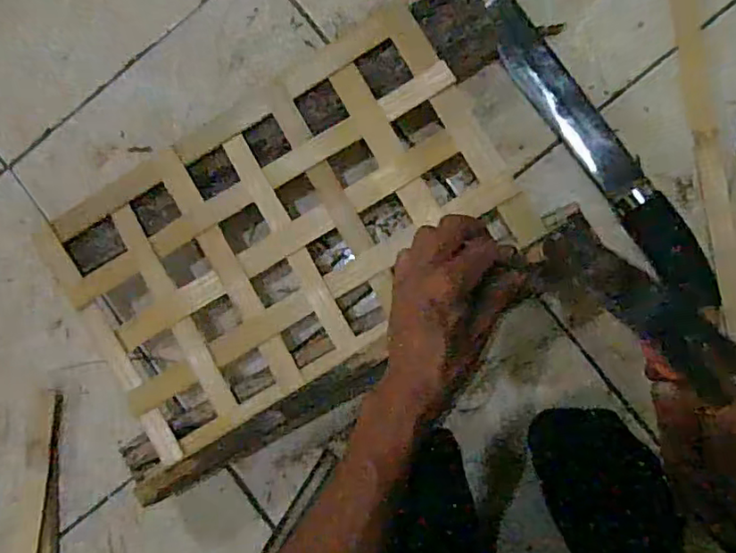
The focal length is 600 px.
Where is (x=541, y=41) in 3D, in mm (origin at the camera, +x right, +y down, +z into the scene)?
(145, -196, 498)

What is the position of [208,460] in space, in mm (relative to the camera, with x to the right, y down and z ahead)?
(-124, 143, 465)

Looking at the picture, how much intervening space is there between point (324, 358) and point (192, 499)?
184mm

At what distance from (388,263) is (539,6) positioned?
0.26 meters

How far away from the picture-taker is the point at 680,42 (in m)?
0.48

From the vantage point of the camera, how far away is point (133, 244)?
47.6 cm

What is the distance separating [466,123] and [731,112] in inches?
8.51

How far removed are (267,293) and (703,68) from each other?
0.39m

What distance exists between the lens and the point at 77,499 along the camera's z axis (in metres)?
0.53

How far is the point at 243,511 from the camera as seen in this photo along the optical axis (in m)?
0.52

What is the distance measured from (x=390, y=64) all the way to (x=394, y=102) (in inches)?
1.12

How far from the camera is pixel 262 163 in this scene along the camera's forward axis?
0.47 m

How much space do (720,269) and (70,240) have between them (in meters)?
0.52

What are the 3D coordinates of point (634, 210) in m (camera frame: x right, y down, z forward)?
(0.212, -0.052, 0.479)

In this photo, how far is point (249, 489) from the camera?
1.680ft

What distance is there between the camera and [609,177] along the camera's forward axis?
1.587 ft

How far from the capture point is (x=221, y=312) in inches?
18.38

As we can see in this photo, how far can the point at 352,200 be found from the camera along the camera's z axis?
0.46 m

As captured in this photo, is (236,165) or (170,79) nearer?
(236,165)
